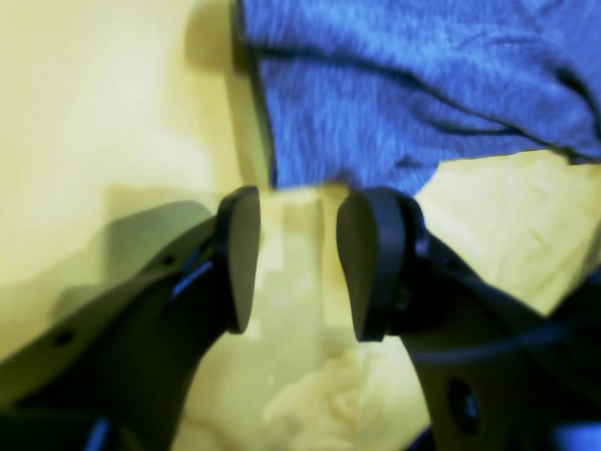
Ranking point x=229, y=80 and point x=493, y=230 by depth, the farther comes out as point x=493, y=230.
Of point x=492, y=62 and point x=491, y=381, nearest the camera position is point x=491, y=381.
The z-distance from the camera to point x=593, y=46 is 12in.
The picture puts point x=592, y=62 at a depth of 12in.
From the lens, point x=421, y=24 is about 7in away.
